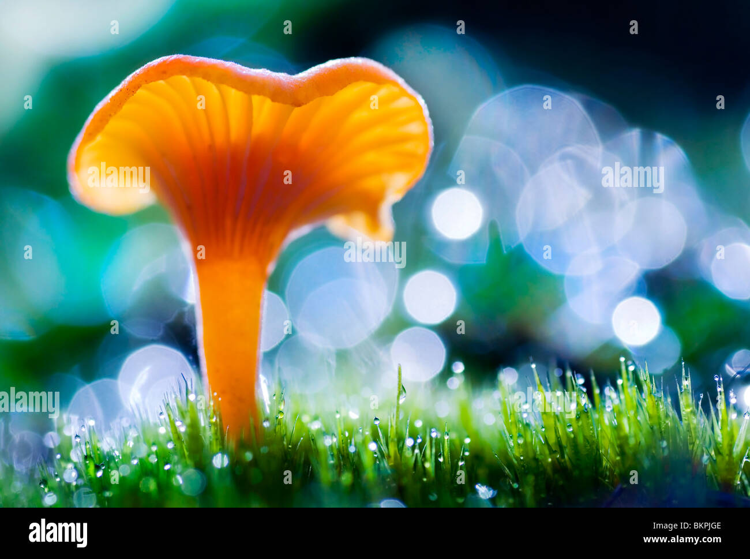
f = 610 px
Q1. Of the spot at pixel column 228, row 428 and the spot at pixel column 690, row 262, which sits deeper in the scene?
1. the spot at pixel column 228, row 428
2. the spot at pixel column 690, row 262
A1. 2. the spot at pixel column 690, row 262

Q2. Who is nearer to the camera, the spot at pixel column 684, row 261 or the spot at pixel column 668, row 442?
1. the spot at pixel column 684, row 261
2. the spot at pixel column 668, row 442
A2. 2. the spot at pixel column 668, row 442

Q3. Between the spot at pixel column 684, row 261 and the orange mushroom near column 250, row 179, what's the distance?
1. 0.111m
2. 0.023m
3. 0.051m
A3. 3. 0.051m

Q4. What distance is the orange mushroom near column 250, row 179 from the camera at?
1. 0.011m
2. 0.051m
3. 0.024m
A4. 2. 0.051m

